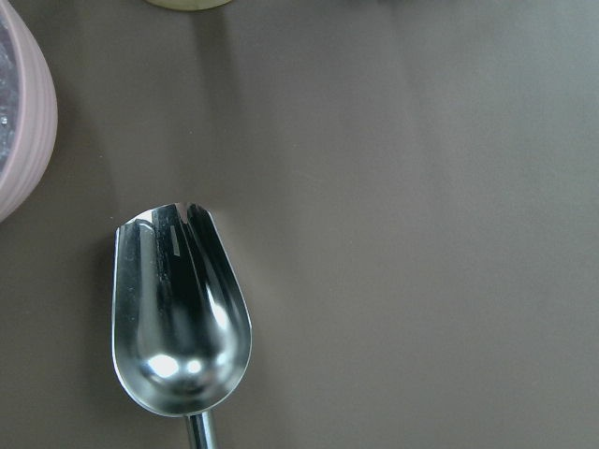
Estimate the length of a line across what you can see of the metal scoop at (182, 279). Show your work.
Actual span: about 15.0 cm
Endpoints: (182, 203), (182, 415)
Span in pixels = 415 - 203 = 212 px
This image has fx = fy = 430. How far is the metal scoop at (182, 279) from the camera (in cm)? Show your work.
Depth = focal length * actual span / span in pixels = 430 * 15.0 / 212 = 30.4 cm
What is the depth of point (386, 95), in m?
0.330
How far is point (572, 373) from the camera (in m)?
0.337
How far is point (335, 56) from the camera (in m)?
0.330
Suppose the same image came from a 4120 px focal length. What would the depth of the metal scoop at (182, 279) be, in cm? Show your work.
Depth = focal length * actual span / span in pixels = 4120 * 15.0 / 212 = 291.5 cm
